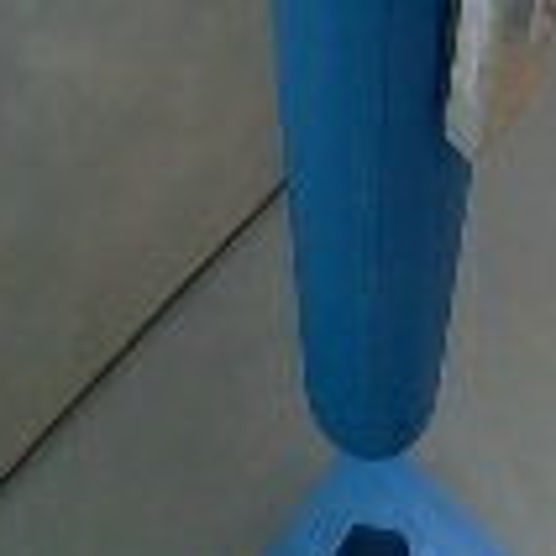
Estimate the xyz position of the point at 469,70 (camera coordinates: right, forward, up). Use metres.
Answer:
(0.029, 0.122, 0.024)

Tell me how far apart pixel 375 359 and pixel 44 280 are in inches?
12.09

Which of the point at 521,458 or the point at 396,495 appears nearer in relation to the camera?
the point at 396,495

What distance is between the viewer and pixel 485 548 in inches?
14.69

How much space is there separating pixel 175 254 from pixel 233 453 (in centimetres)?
9.9

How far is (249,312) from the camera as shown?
49.8 centimetres

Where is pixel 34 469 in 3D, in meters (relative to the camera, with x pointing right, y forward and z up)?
(-0.131, 0.462, -0.076)

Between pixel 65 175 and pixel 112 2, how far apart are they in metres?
0.08

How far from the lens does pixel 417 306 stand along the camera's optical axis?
0.18m

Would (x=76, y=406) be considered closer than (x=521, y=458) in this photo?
No

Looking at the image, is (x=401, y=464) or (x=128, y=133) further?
(x=128, y=133)

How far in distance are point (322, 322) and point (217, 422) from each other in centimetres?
28.2

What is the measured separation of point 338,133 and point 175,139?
0.36m

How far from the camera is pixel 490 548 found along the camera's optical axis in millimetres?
373

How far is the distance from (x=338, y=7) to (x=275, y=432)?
35.2 centimetres

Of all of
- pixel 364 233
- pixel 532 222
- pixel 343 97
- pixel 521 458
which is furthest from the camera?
pixel 532 222

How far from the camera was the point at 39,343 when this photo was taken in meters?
0.46

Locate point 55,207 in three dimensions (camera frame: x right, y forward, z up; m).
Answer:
(-0.122, 0.461, 0.030)

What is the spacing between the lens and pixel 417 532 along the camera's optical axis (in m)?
0.38

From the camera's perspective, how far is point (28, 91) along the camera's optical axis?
45.1 centimetres

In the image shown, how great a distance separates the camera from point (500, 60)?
0.12 metres

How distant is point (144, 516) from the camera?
1.462 ft

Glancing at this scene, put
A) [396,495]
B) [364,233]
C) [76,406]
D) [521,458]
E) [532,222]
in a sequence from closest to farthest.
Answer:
[364,233], [396,495], [521,458], [76,406], [532,222]
